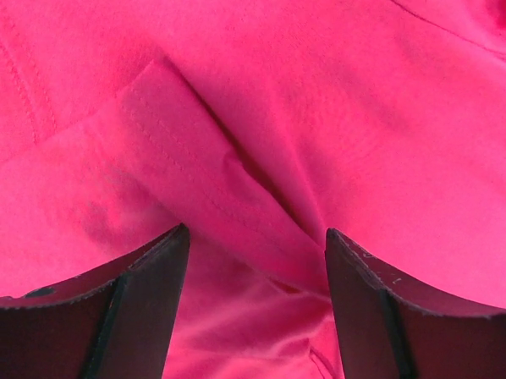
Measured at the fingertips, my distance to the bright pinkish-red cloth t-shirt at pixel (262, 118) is 51 millimeters.
